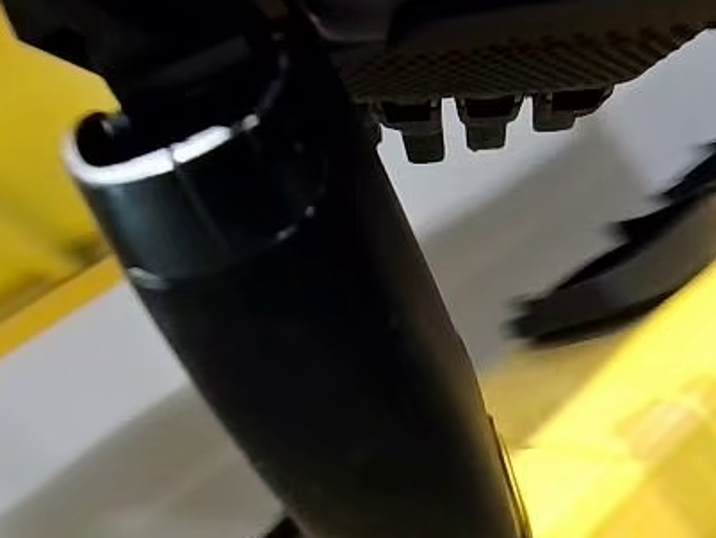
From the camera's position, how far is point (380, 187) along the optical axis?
0.065 meters

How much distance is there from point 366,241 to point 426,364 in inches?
0.72

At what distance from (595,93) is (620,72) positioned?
0.090ft

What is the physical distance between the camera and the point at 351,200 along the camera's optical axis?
0.196 feet

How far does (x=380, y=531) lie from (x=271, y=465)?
1.9cm

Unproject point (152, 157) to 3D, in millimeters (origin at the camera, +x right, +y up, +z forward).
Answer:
(-19, 11, 56)

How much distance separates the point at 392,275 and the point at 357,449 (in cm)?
2.3

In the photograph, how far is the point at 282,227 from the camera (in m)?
0.056

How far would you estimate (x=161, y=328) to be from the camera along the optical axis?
2.53 inches

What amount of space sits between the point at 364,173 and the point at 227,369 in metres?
0.027

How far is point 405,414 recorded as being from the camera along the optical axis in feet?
0.219

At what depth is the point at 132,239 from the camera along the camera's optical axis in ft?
0.194

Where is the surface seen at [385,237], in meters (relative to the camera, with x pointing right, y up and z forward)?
(0.003, 0.004, 0.065)

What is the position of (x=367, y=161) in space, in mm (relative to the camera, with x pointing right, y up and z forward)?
(1, 13, 64)

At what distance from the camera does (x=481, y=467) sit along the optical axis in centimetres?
7.8

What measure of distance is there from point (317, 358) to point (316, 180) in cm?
2.0

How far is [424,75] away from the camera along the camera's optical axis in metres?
0.068

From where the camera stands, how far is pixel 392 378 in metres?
0.065
